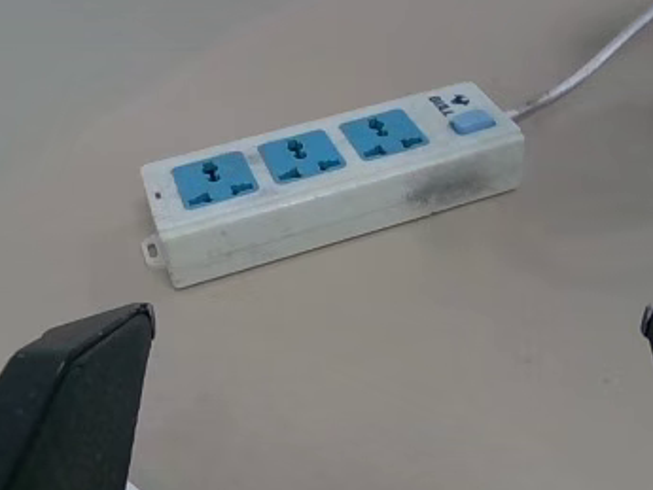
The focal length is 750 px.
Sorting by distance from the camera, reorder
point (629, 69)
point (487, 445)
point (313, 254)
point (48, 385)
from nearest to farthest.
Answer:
point (48, 385)
point (487, 445)
point (313, 254)
point (629, 69)

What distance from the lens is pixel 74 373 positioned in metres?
0.07

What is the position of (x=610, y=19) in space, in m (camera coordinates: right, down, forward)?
(0.185, -0.147, 0.489)

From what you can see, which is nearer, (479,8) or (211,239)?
(211,239)

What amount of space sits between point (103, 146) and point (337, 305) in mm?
181

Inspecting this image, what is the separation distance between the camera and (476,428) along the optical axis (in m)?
0.27

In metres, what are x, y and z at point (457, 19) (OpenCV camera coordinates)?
(0.087, -0.151, 0.504)

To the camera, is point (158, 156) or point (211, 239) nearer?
point (211, 239)

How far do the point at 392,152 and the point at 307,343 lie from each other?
9.9 cm

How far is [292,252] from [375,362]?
0.07 meters

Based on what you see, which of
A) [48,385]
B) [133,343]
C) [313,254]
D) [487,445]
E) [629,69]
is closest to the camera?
[48,385]

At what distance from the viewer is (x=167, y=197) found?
0.33 meters

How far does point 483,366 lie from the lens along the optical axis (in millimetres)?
290

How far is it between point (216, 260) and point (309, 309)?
0.152 feet

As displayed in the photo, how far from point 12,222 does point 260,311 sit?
145 mm

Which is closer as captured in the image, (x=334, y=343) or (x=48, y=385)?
(x=48, y=385)

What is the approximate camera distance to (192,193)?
32.6cm

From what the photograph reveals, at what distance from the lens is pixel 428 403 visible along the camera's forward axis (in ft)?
0.91

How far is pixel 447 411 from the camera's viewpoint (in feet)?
0.90

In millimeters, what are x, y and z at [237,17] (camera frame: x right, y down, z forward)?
(-62, -159, 526)

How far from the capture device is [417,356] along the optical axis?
0.29 meters

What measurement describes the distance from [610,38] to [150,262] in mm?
321

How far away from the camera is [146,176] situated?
0.34m
